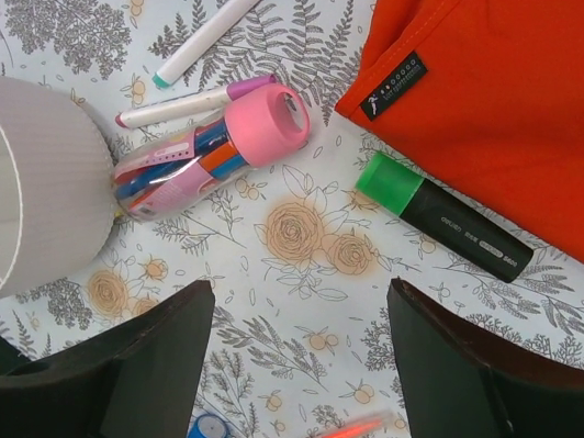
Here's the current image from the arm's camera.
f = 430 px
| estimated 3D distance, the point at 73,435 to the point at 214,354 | 27.4 centimetres |
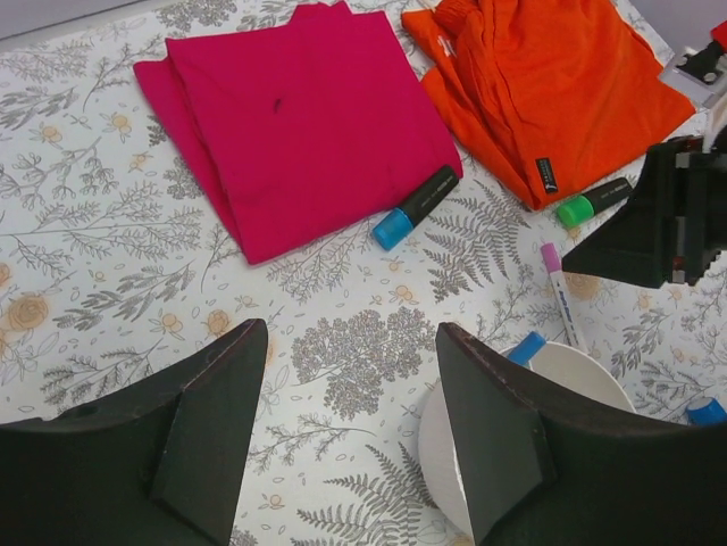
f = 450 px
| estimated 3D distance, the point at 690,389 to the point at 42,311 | 59.9 centimetres |
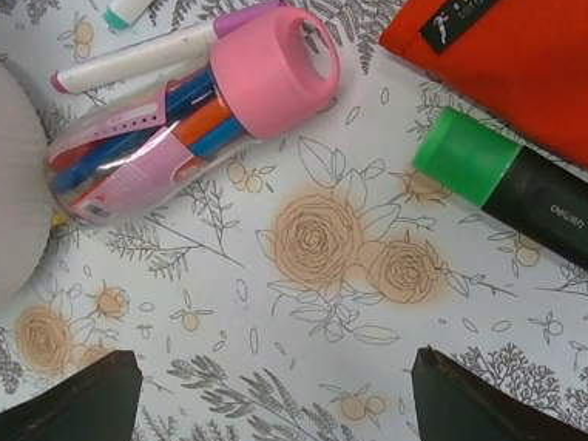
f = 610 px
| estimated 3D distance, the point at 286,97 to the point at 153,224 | 10.5 centimetres |
